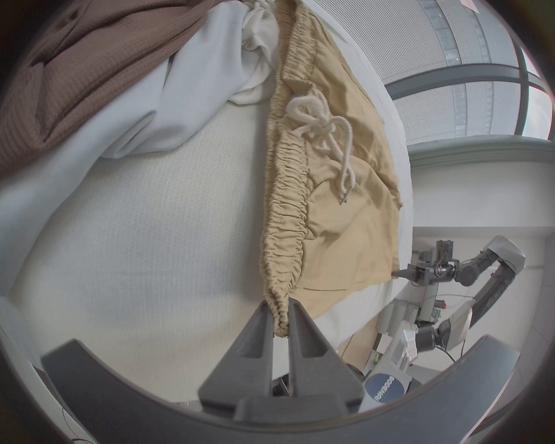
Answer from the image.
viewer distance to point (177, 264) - 7.9 cm.
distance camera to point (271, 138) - 10.5 cm.
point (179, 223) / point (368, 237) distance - 24.8 cm.
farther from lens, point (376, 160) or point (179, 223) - Point (376, 160).
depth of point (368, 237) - 21.6 cm.
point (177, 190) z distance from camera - 7.9 cm.
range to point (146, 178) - 6.8 cm.
